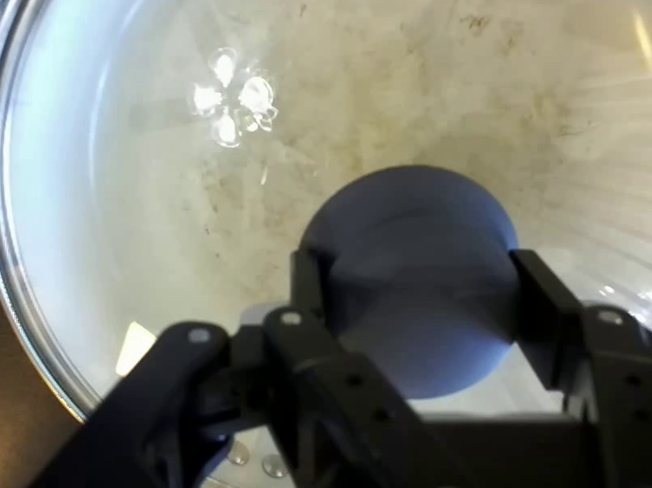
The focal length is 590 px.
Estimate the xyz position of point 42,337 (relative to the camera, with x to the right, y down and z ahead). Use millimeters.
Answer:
(-106, 35, 219)

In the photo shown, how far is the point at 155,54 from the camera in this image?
0.24 meters

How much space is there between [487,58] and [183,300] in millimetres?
174

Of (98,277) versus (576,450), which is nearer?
(576,450)

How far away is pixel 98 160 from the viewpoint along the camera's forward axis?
24.6 cm

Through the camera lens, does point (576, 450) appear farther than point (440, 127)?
No

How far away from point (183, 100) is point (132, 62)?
26mm

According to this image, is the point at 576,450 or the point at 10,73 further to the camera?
the point at 10,73

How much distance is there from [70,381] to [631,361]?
0.647 feet

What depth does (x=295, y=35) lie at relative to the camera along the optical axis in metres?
0.24

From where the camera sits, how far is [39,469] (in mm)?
332

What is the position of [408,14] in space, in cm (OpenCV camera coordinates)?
(3.3, -9.4, 24.1)

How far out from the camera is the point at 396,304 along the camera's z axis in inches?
5.87

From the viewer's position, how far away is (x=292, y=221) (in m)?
0.28

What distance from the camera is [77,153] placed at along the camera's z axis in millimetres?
235

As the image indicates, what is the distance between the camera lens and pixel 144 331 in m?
0.27

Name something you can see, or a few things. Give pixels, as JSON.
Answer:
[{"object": "round glass lid", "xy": [241, 206]}]

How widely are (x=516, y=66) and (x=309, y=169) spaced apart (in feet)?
0.32
